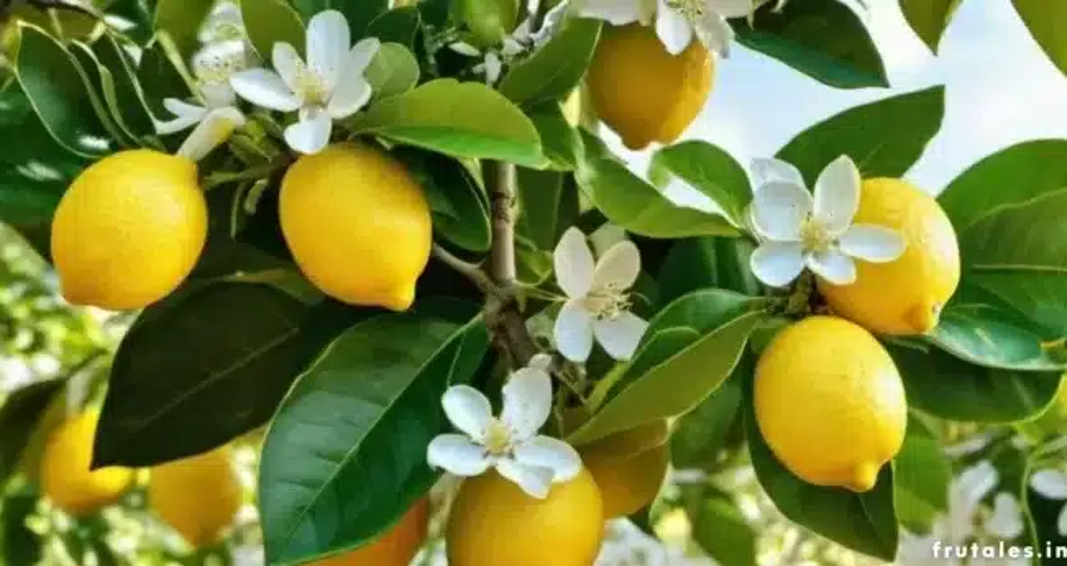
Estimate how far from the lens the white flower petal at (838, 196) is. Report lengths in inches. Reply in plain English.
36.6 inches or so.
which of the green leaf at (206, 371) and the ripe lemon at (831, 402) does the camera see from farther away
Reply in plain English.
The green leaf, by depth.
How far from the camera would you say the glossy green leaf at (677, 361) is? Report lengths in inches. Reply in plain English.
The glossy green leaf at (677, 361) sits about 35.0 inches away.
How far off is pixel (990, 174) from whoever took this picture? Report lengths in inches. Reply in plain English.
Around 39.9 inches.
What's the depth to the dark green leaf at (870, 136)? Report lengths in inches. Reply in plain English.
About 39.8 inches from the camera.
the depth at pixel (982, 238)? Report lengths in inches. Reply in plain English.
The depth is 38.7 inches.
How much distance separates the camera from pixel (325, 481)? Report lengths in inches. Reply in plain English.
It's roughly 35.2 inches from the lens.
